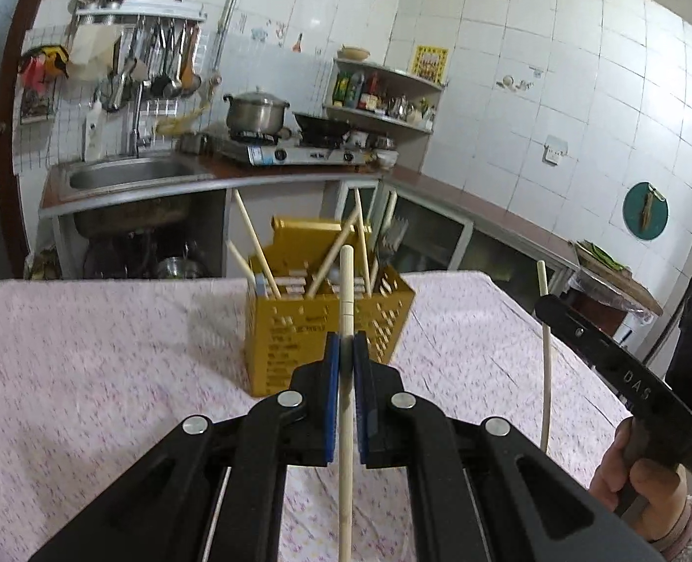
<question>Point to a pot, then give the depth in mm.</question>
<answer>(257,114), 1014mm</answer>
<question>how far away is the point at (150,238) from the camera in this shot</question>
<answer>1035mm</answer>
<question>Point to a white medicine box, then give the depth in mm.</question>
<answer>not in frame</answer>
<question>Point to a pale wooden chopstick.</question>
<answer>(346,288)</answer>
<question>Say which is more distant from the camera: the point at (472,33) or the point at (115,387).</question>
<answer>the point at (472,33)</answer>
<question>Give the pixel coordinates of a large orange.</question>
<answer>large orange not visible</answer>
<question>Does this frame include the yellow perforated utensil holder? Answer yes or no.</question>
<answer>yes</answer>
